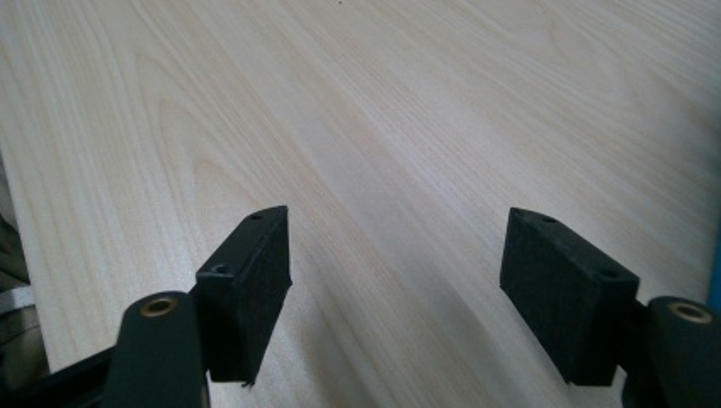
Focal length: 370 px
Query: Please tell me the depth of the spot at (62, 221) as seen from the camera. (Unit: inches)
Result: 5.5
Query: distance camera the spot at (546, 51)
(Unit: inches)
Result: 6.9
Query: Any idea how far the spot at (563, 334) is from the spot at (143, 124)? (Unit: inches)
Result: 6.9
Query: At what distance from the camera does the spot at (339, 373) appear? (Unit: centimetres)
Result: 11.0
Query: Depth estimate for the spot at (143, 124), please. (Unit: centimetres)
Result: 16.3
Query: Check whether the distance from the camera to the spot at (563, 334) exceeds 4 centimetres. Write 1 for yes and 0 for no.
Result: 1
